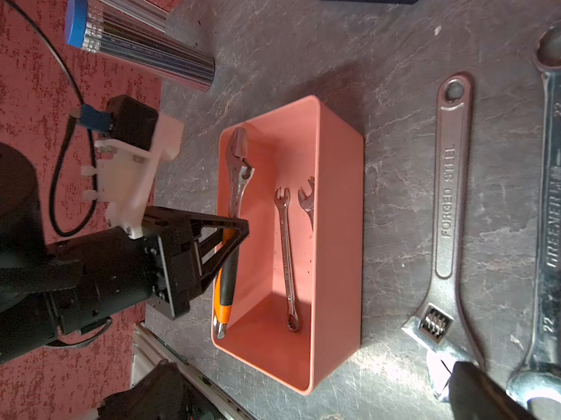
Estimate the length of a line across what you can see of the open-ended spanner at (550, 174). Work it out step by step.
True size ≈ 24.4 cm
Edge pixels: (548, 398), (553, 24)
Size in pixels = √((553 - 548)² + (398 - 24)²) = 374 px
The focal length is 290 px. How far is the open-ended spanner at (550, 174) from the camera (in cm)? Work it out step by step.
Depth = focal length · true size / size in pixels = 290 · 24.4 / 374 = 18.9 cm
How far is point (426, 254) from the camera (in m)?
0.261
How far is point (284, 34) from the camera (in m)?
0.410
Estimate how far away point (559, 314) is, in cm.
19.5
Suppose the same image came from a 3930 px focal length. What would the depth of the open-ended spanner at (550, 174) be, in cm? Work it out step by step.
Depth = focal length · true size / size in pixels = 3930 · 24.4 / 374 = 256.4 cm
